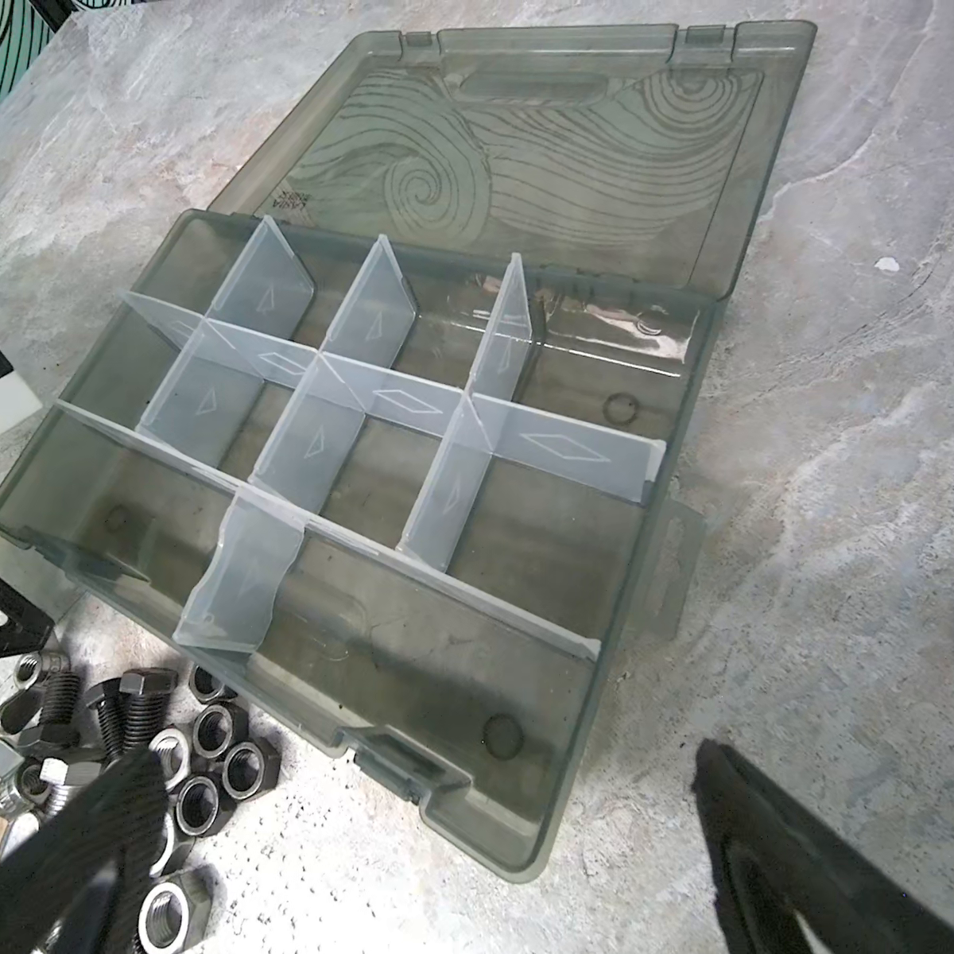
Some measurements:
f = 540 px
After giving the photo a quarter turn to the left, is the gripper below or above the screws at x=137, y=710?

above

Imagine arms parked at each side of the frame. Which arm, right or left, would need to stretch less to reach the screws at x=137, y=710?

left

